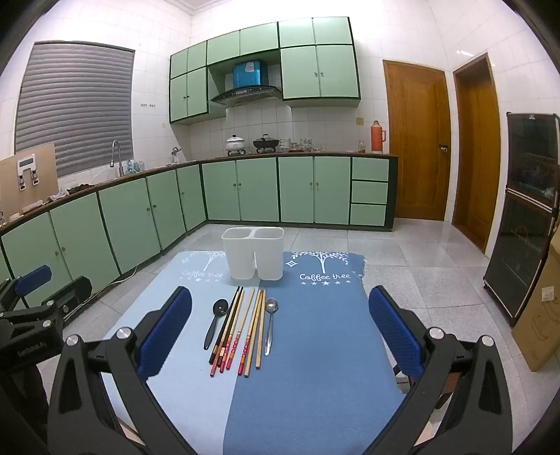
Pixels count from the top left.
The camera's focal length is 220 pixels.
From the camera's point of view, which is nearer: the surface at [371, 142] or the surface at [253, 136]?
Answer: the surface at [371, 142]
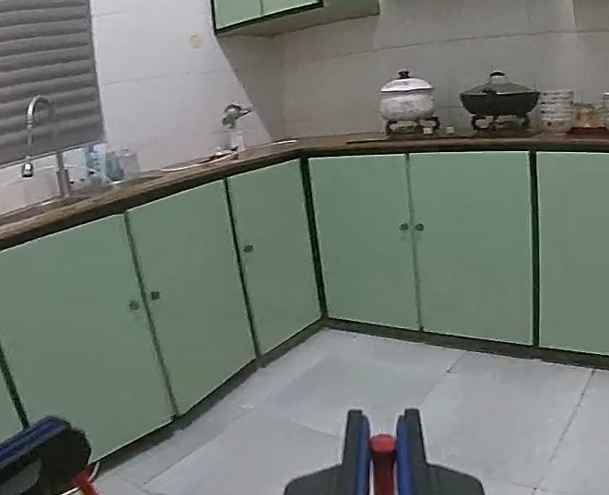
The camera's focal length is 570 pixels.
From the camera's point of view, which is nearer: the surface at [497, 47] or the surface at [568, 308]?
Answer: the surface at [568, 308]
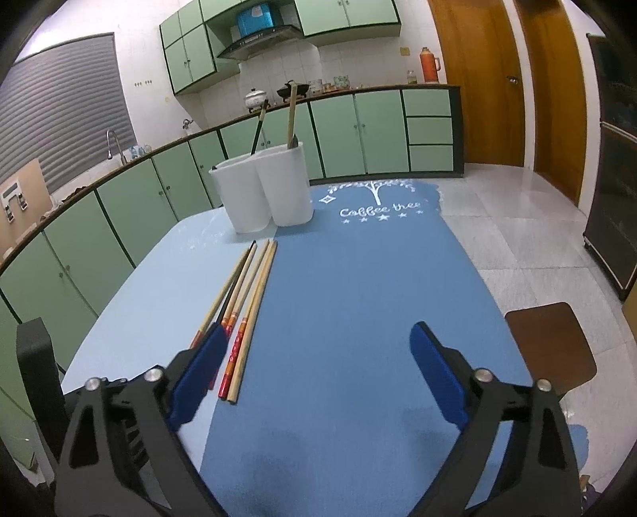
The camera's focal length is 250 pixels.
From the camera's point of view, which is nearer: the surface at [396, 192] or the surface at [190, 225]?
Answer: the surface at [396, 192]
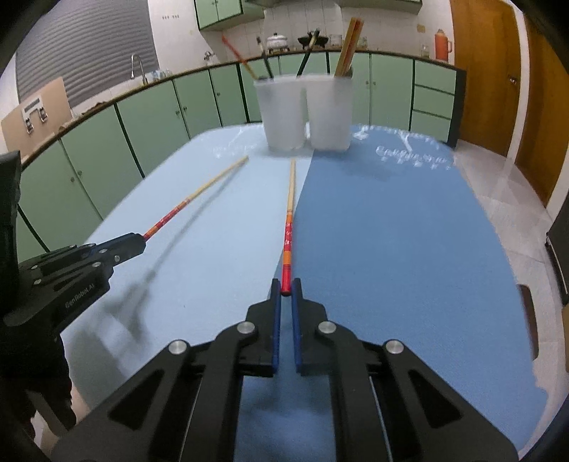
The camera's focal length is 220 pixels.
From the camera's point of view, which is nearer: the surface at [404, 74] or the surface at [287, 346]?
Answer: the surface at [287, 346]
